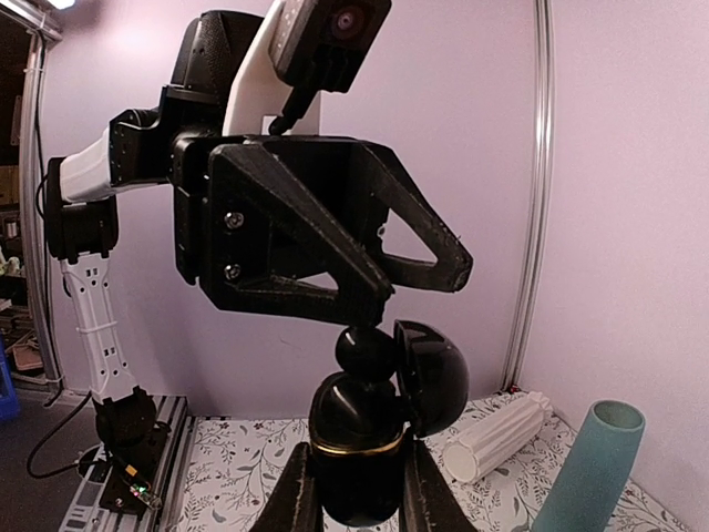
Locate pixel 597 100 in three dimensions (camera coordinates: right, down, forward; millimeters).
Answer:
(456, -309, 566)

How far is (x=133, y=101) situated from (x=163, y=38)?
12.6 centimetres

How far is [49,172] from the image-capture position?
1.117 feet

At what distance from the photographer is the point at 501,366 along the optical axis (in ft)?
2.730

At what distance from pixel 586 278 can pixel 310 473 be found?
0.714m

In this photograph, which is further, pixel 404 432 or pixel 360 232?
pixel 360 232

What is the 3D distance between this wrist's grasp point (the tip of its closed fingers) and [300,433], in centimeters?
59.0

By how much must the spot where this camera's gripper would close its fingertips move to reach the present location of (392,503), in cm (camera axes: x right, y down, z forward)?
(0.6, -0.5, -2.8)

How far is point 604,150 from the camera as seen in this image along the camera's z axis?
0.568 m

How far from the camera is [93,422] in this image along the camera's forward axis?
1.770ft

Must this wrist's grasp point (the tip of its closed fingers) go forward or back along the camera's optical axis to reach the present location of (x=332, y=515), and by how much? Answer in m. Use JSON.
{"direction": "back", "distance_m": 0.031}

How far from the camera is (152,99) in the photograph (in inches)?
21.74

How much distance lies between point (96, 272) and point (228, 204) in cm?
39.6

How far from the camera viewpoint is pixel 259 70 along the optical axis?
142mm

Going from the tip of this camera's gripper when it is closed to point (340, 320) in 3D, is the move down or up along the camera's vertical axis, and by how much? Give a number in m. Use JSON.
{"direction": "up", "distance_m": 0.035}

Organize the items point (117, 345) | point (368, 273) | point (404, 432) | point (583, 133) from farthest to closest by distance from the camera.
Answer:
point (583, 133), point (117, 345), point (368, 273), point (404, 432)

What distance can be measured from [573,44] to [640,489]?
0.845 metres

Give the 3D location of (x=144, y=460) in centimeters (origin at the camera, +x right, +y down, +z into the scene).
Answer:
(-31.3, 29.1, 44.9)

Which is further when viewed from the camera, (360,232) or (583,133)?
(583,133)

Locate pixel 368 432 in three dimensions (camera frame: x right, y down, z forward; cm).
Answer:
(0.3, 3.4, 7.2)

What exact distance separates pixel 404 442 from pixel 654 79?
2.255ft

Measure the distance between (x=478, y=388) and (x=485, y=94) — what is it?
653mm

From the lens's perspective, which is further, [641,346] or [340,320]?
[641,346]

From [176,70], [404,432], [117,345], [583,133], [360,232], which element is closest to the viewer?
[404,432]

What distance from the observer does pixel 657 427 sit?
1.408ft

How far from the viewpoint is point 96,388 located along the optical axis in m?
0.399

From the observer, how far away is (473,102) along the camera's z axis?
0.676 meters
